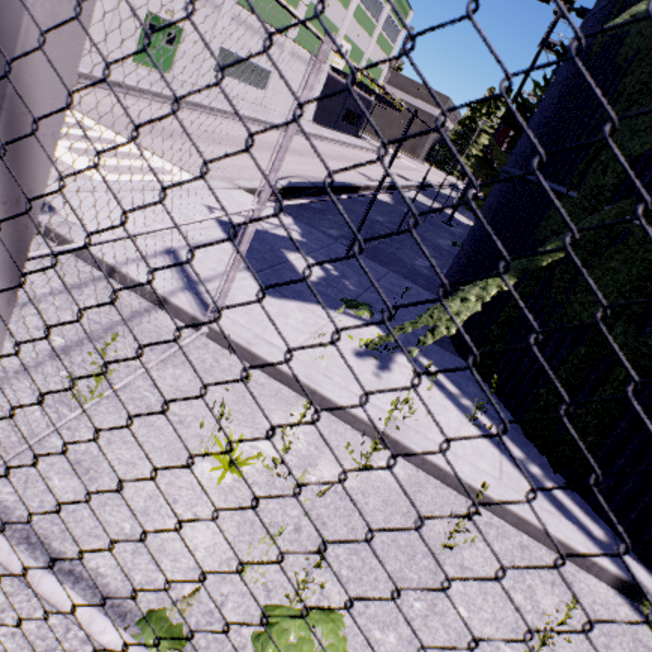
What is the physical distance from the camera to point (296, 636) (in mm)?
2664

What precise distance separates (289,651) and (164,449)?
5.33 ft

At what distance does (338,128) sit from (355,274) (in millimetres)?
46391

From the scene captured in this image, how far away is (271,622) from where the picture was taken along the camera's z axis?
9.06ft

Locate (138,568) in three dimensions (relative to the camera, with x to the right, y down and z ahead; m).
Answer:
(-1.00, 1.30, 2.92)

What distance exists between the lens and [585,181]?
233 inches

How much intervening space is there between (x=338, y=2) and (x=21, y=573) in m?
43.3

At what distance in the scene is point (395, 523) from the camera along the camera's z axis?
157 inches

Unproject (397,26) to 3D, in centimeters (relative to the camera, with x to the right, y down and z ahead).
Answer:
(789, -3295, 4867)

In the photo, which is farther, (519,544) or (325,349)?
(325,349)

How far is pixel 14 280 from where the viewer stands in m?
1.52

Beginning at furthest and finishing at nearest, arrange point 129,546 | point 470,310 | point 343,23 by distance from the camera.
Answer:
point 343,23 > point 470,310 > point 129,546

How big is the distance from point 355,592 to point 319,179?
52.3ft

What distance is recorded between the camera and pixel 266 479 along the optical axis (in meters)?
3.83

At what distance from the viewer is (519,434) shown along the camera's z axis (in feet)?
19.2

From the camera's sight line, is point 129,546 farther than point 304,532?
No

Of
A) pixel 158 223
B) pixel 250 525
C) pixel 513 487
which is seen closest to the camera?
pixel 250 525

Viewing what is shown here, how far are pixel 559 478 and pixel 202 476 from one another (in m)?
3.91

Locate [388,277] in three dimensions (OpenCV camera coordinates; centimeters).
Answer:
(126, -100, 929)

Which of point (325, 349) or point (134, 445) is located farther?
point (325, 349)

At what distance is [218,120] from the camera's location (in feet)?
63.9

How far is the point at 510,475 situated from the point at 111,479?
3.68m

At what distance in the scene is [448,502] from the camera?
14.6ft
